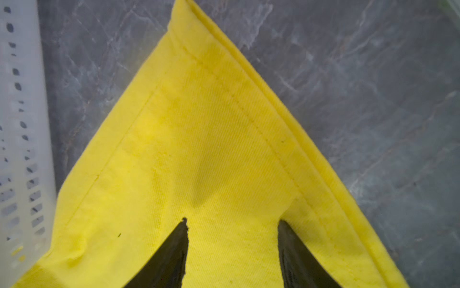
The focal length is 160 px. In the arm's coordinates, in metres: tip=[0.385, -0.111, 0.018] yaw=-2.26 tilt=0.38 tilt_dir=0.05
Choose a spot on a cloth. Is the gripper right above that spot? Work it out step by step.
Cloth: pixel (200, 149)
Where the gripper would land: (232, 228)
Offset right in the picture ≈ -0.020 m
Offset up in the picture ≈ 0.045 m
Picture right, in the arm's axes = (cos(yaw), sin(yaw)) = (cos(-2.26), sin(-2.26)) = (-0.636, -0.772)
Picture up, in the arm's axes = (-sin(yaw), cos(yaw)) = (0.772, -0.636)
Move = offset right · picture right + offset up · picture up = -0.020 · (-0.636, -0.772) + 0.045 · (0.772, -0.636) = (0.047, -0.013) m
Goal = tip + move = (0.385, -0.111) + (0.047, -0.013) = (0.432, -0.124) m
Distance to move = √(0.047² + (-0.013)²) = 0.049 m
Lined up (within 0.02 m)? 0.049 ≥ 0.02, so no
